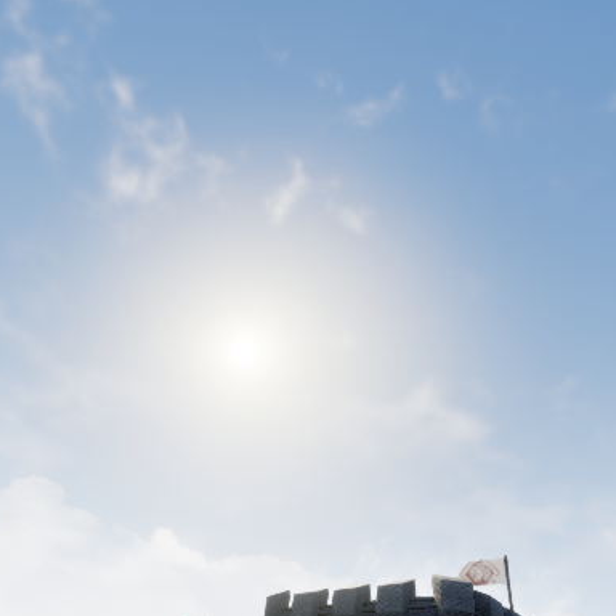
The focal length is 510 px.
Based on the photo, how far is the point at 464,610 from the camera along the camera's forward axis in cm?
1966

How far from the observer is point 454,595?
20.0 metres

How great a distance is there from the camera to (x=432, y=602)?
20.6 m

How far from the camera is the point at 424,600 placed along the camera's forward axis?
20903 millimetres

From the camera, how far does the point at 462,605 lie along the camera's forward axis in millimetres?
19793

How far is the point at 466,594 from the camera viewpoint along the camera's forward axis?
66.1 ft
